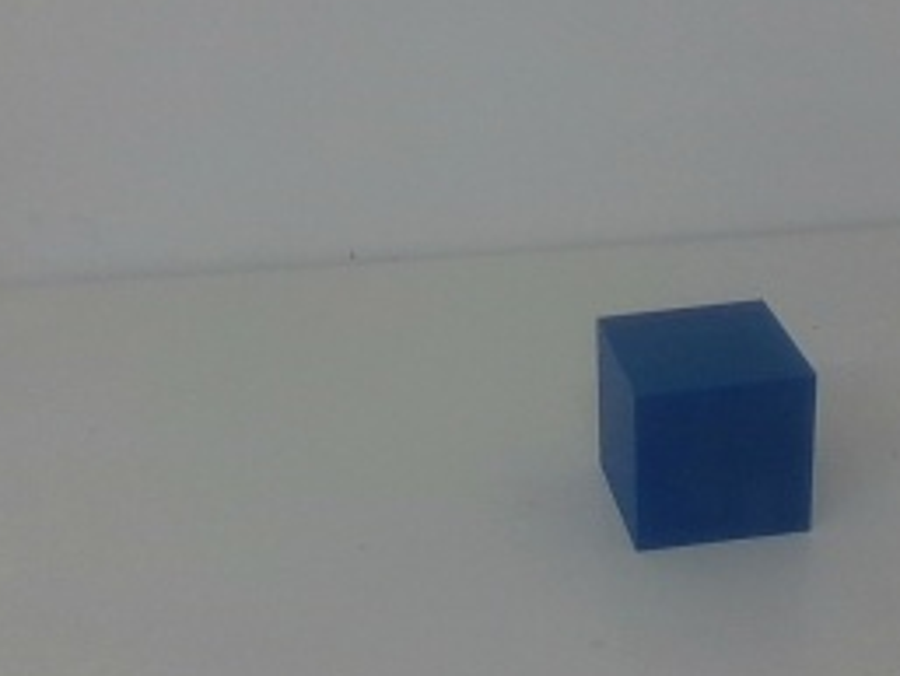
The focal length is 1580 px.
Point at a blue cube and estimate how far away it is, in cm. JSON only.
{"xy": [702, 425], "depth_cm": 42.5}
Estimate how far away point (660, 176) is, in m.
0.640
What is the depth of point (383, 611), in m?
0.433
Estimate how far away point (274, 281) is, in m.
0.647
